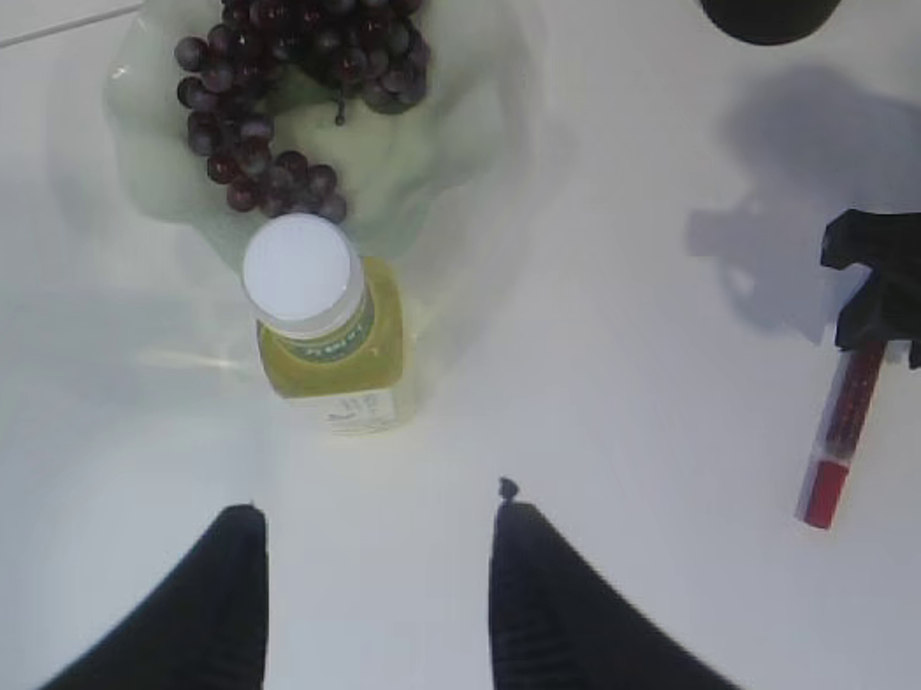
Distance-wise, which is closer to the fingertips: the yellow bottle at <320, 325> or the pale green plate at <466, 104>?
That would be the yellow bottle.
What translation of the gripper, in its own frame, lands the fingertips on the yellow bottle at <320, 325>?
In the gripper frame, the offset from the fingertips to the yellow bottle at <320, 325> is 2 centimeters to the left, 3 centimeters down and 17 centimeters forward.
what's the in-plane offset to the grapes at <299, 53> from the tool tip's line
4 centimeters to the left and 5 centimeters up, roughly.
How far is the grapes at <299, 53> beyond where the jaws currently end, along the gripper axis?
The grapes at <299, 53> are 40 centimeters ahead.
